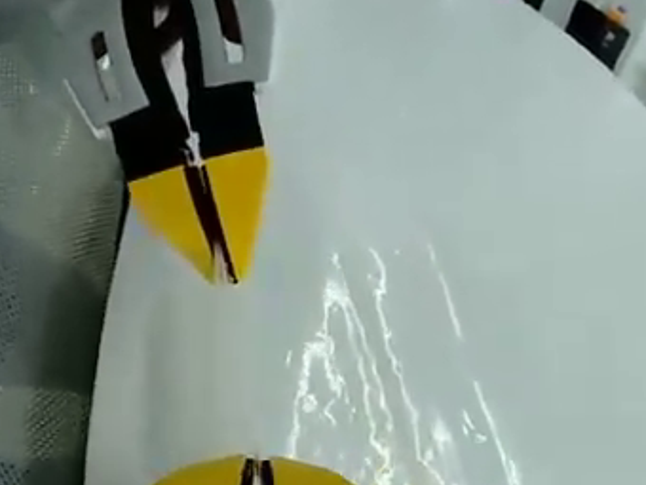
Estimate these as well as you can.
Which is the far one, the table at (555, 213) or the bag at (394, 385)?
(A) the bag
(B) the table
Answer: (B)
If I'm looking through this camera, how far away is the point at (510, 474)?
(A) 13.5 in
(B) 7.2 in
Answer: (B)
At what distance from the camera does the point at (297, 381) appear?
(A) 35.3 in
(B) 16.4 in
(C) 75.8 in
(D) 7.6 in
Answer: (D)
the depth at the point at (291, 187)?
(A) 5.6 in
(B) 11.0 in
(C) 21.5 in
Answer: (B)
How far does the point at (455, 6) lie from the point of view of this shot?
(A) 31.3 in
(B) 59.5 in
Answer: (A)
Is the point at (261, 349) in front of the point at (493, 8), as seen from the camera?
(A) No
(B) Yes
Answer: (B)
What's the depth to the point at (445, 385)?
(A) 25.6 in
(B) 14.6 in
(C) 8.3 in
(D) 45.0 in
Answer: (C)
